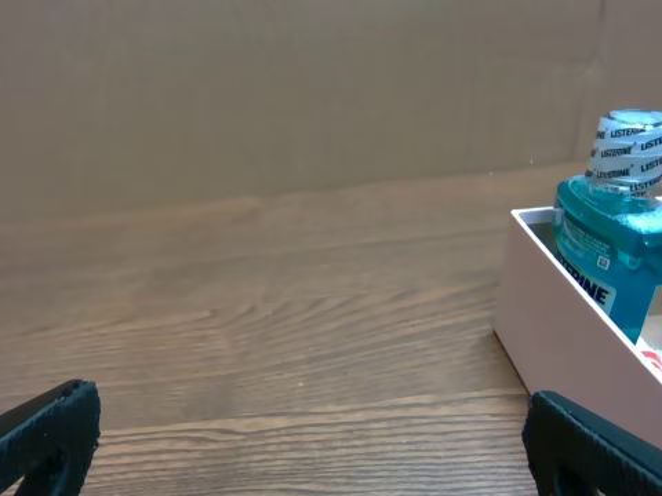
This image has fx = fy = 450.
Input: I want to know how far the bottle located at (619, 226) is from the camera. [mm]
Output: about 218 millimetres
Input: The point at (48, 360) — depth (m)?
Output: about 0.356 metres
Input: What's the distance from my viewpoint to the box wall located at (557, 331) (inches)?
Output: about 9.7 inches
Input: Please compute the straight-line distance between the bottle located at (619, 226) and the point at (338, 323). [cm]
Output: about 21.5 centimetres
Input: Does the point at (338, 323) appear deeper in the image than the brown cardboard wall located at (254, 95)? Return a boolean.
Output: false
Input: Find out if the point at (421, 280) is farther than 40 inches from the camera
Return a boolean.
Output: false
